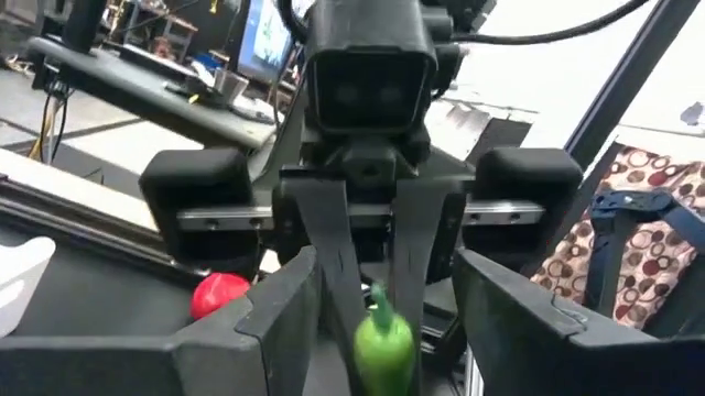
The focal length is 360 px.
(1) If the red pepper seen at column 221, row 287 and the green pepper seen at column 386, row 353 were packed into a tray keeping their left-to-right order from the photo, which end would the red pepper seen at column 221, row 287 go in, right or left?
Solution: Left
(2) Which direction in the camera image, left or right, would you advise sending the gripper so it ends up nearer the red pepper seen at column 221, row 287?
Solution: Left
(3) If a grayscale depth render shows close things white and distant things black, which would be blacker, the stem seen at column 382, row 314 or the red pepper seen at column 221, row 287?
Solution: The red pepper
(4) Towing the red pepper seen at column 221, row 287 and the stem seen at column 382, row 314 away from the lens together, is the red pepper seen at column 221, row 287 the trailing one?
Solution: No
